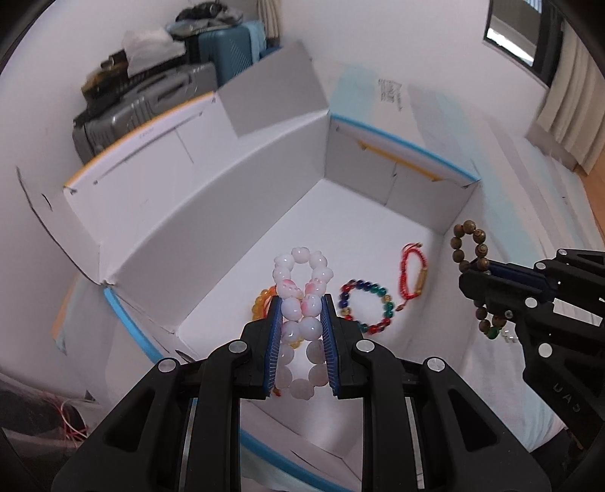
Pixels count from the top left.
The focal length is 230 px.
1. How much distance separates the camera from the open white cardboard box at <227, 212> in cm? Answer in a sentence.
In camera coordinates, the open white cardboard box at <227, 212> has a depth of 22.3 cm.
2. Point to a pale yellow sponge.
I can't spot any pale yellow sponge.
3. the depth at the spot at <135, 186> in cm? Answer in a sentence.
From where the picture was taken, the spot at <135, 186> is about 30.2 cm away.
